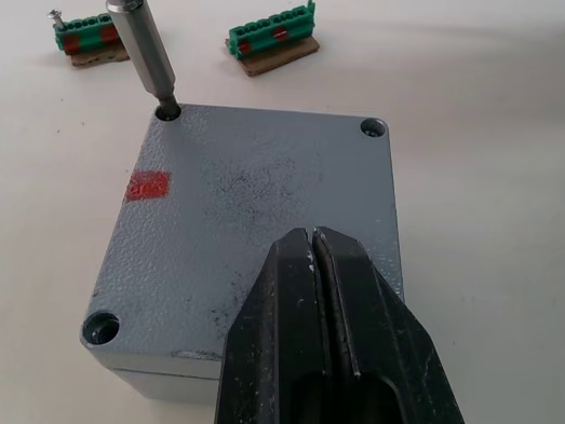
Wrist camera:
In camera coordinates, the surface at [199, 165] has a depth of 4 inches.
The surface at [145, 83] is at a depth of 4 inches.
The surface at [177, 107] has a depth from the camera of 5 inches.
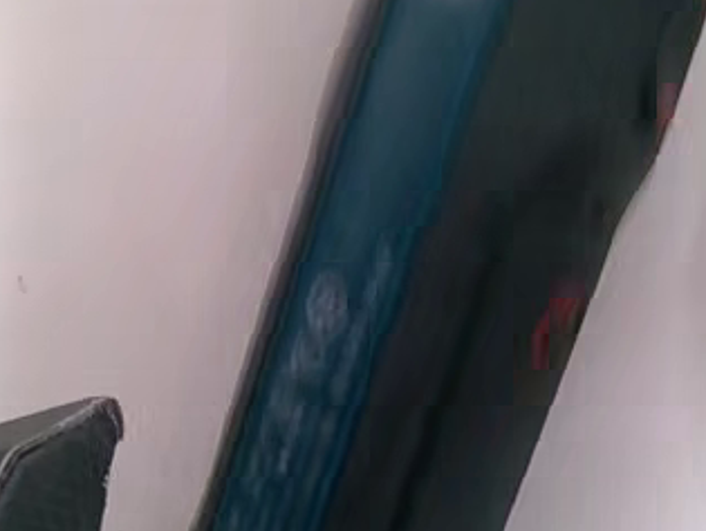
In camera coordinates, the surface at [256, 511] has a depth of 4 inches.
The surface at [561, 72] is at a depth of 4 inches.
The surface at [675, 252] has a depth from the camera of 5 inches.
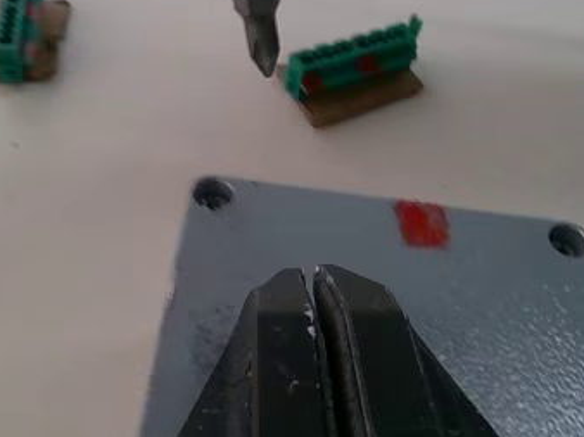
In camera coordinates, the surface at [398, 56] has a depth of 8 inches.
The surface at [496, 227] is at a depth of 5 inches.
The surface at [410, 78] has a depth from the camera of 8 inches.
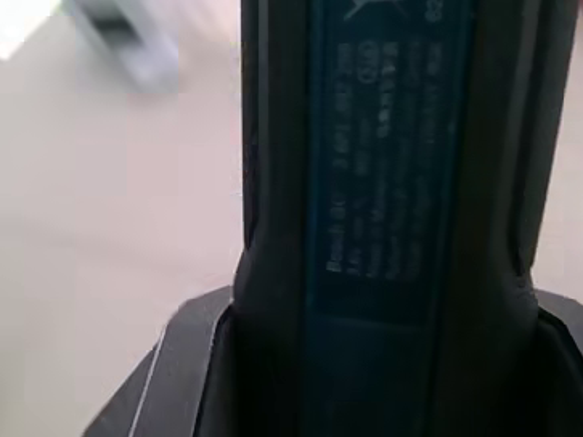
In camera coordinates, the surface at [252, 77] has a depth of 3 inches.
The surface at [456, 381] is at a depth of 3 inches.
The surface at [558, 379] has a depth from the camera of 3 inches.
